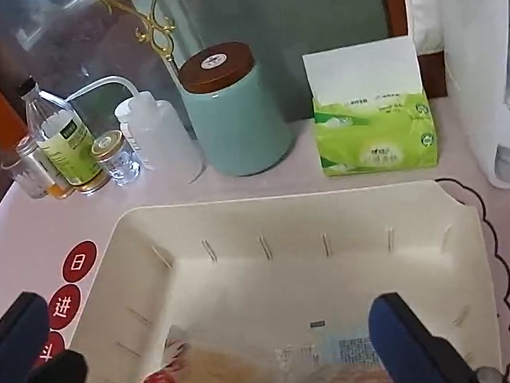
To pass between the green-and-white tissue pack and the mint-green canister without going around either, which side of the mint-green canister should the fingers skim past, right or left?
right
Spin the picture a full turn in its own plane. Which side of the mint-green canister is the green-and-white tissue pack on then, right or left?
right
